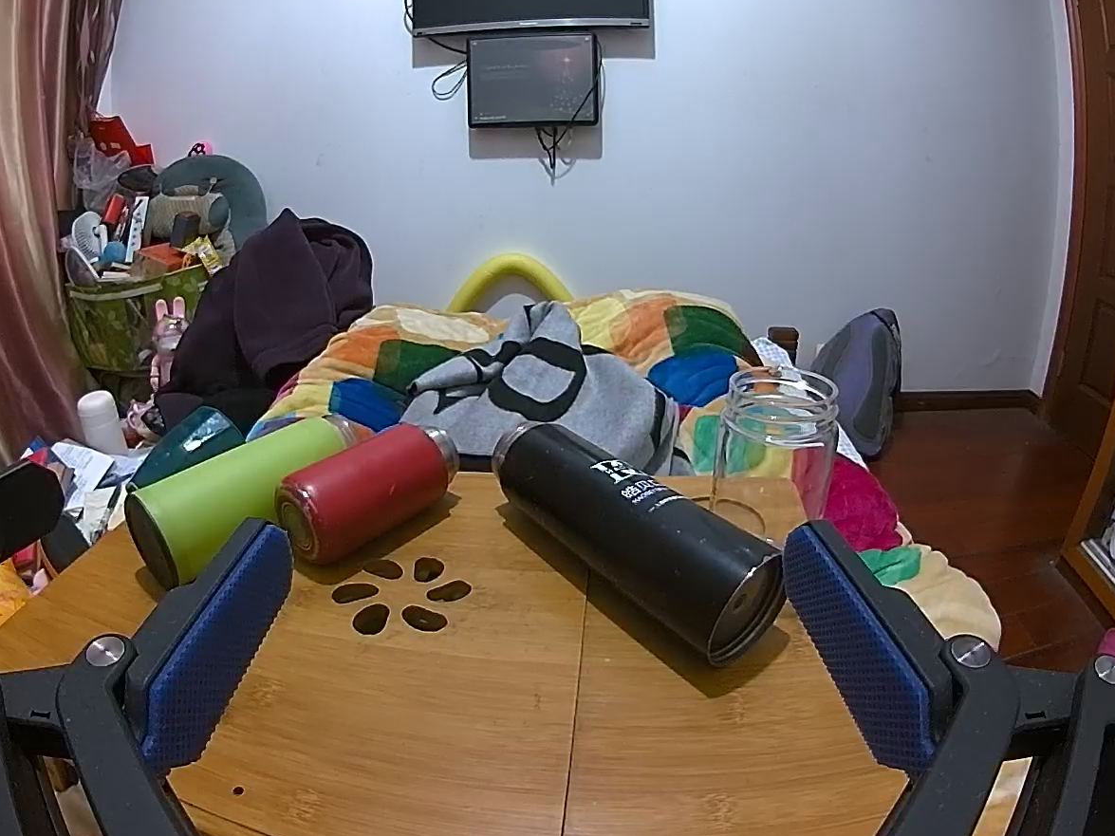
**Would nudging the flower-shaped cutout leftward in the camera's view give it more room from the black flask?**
Yes

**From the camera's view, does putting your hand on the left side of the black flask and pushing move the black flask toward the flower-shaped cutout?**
No

